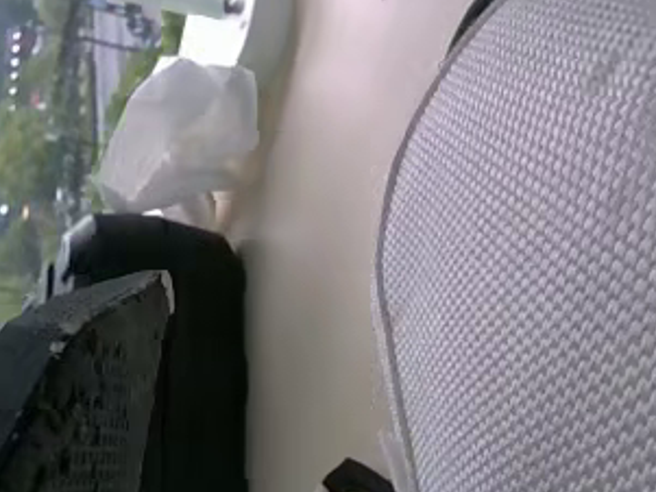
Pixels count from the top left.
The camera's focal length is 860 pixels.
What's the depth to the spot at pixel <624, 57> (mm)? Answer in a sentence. The spot at pixel <624, 57> sits about 84 millimeters away.
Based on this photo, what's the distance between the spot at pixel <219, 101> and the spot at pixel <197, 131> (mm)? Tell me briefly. Approximately 17 millimeters.
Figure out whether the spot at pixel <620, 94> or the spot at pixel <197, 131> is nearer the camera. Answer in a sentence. It's the spot at pixel <620, 94>.
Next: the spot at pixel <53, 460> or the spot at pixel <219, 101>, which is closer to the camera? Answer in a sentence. The spot at pixel <53, 460> is the nearer one.
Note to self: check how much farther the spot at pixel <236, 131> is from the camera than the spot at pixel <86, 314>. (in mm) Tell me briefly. Something like 297 millimeters.
